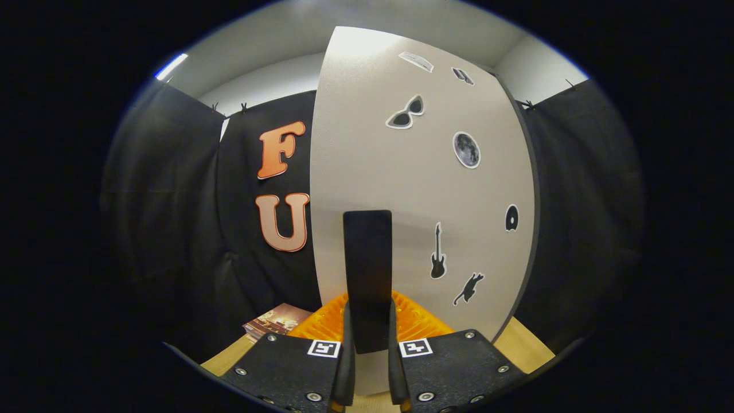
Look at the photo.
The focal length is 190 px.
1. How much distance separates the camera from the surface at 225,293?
roughly 25.9 inches
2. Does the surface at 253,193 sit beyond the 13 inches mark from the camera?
yes
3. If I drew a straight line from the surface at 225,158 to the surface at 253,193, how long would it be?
roughly 14.0 inches
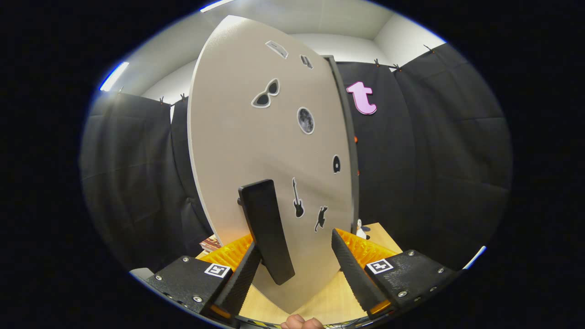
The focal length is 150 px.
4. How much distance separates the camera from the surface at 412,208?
roughly 31.0 inches
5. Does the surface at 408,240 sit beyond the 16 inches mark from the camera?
yes
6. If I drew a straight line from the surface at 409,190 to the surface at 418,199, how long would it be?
roughly 4.7 inches
